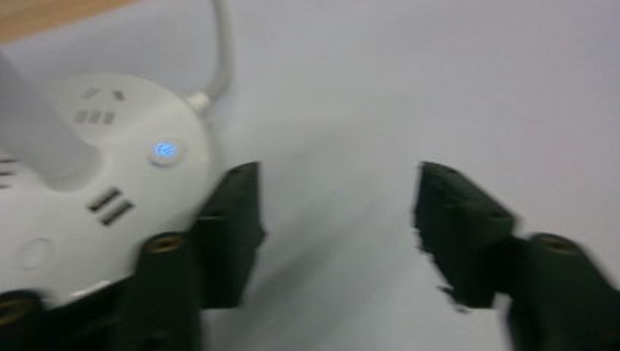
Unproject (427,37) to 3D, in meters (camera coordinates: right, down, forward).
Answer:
(0.092, -0.108, 0.246)

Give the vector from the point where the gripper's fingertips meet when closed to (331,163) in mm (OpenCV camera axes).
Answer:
(3, -15, 73)

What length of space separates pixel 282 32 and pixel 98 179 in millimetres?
161

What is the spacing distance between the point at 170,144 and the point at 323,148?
85mm

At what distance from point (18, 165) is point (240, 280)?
127 millimetres

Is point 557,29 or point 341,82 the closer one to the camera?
point 341,82

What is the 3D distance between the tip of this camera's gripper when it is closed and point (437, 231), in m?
0.037

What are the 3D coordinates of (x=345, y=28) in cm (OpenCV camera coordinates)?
(2.7, -11.3, 24.2)

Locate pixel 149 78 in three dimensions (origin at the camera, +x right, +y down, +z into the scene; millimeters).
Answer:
(-103, -63, 204)

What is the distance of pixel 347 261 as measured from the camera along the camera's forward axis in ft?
0.527

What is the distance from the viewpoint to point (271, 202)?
0.563 feet

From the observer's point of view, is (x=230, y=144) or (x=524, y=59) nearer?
(x=230, y=144)

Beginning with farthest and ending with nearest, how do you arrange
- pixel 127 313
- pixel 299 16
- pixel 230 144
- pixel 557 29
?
pixel 557 29, pixel 299 16, pixel 230 144, pixel 127 313

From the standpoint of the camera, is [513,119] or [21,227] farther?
[513,119]

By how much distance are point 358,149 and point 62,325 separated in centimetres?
15.9

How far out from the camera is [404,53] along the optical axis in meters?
0.235

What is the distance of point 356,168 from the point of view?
186 millimetres

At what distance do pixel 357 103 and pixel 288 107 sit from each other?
0.149 ft

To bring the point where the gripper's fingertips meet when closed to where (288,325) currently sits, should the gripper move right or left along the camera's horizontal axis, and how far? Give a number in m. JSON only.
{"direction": "left", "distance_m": 0.019}

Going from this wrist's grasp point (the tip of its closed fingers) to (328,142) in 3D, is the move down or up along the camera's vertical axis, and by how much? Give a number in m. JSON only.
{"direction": "up", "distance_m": 0.028}

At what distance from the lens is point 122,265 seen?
0.124 metres

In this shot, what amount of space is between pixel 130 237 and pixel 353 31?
0.675 feet

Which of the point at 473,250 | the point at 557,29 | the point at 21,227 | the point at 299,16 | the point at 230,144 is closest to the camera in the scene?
the point at 473,250

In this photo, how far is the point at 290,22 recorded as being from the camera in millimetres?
240

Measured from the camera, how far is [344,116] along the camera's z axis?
203 millimetres

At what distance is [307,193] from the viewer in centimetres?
17.6

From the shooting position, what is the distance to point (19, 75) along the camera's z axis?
10.0 cm
